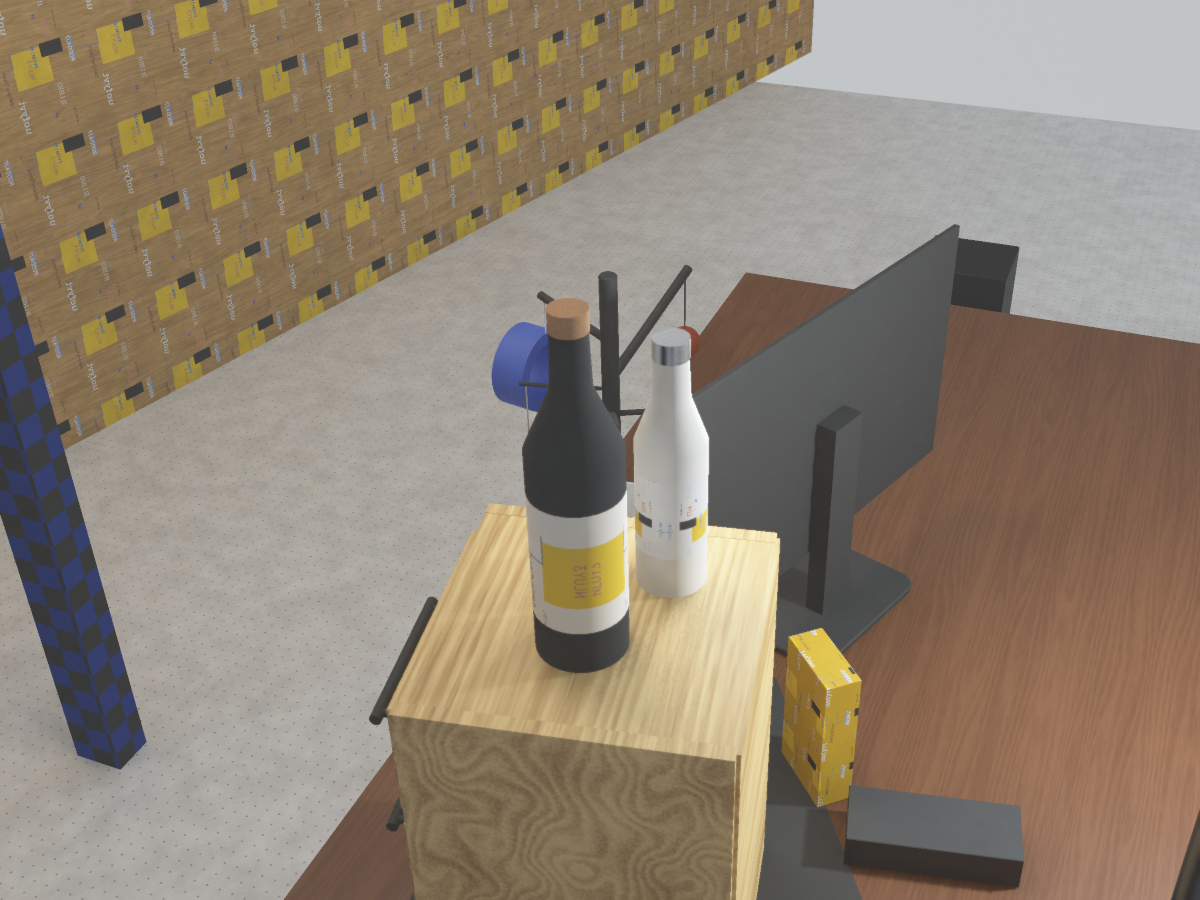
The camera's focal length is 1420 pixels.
In this picture, how far from the camera is the monitor at 832,438?
a) 3 ft
b) 5 ft
b) 5 ft
In this picture, how far from the camera is the box at 934,836?
a) 7 ft
b) 11 ft
c) 5 ft
c) 5 ft
In this picture, how far from the camera is point 130,248?
a) 44 ft
b) 23 ft
c) 12 ft
c) 12 ft
In this picture, how far from the camera is the bottle at 576,508?
a) 6 ft
b) 3 ft
b) 3 ft
In this picture, how far from the camera is point 531,565?
a) 2 ft
b) 4 ft
c) 6 ft
b) 4 ft
In this picture, how far from the camera is point 607,650?
a) 4 ft
b) 6 ft
c) 1 ft
d) 2 ft
a) 4 ft
Tell me the distance from the viewpoint to point 1040,704. A rough figure will do.
5 ft.
